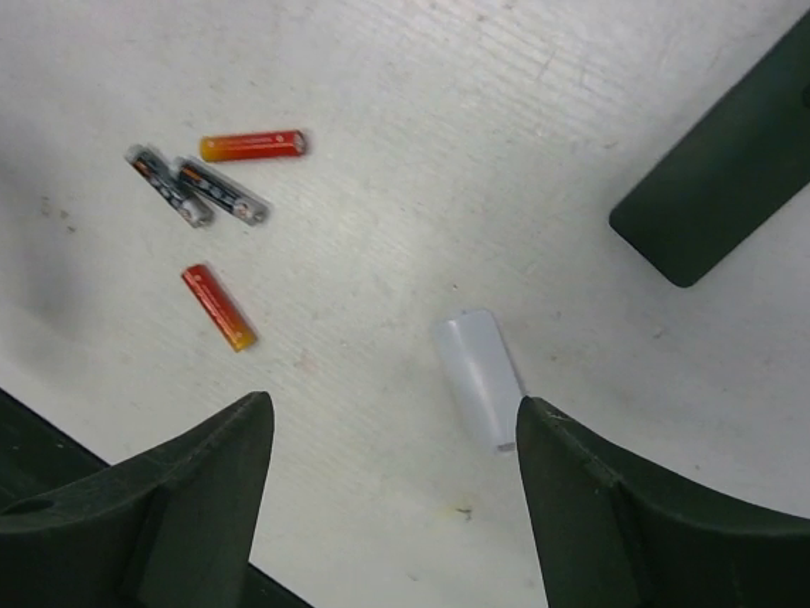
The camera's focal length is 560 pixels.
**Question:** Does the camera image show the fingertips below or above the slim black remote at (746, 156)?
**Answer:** In the camera image, the fingertips are below the slim black remote at (746, 156).

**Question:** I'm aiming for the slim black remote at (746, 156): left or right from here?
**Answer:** The answer is right.

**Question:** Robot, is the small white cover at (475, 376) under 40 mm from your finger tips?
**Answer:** No

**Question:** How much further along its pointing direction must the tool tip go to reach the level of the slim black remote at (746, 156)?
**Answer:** 0.074 m ahead.

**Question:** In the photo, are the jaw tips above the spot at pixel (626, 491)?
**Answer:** Yes.

